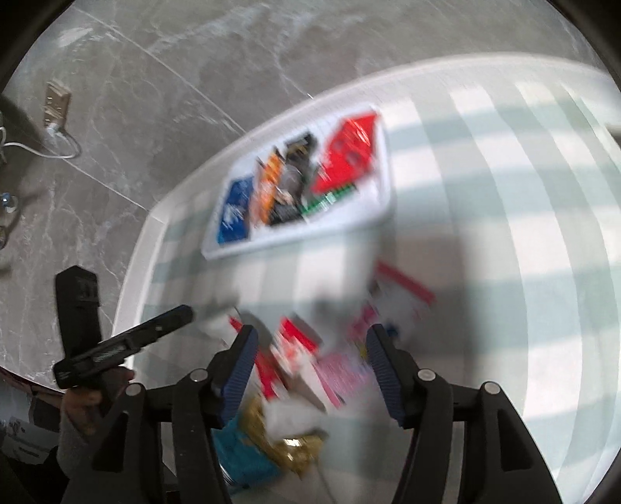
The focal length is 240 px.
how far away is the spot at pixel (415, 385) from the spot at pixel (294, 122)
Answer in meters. 0.356
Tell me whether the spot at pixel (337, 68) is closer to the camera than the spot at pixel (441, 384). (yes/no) No
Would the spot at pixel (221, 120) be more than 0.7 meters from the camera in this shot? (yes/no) No
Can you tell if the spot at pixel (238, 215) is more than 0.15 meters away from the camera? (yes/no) Yes
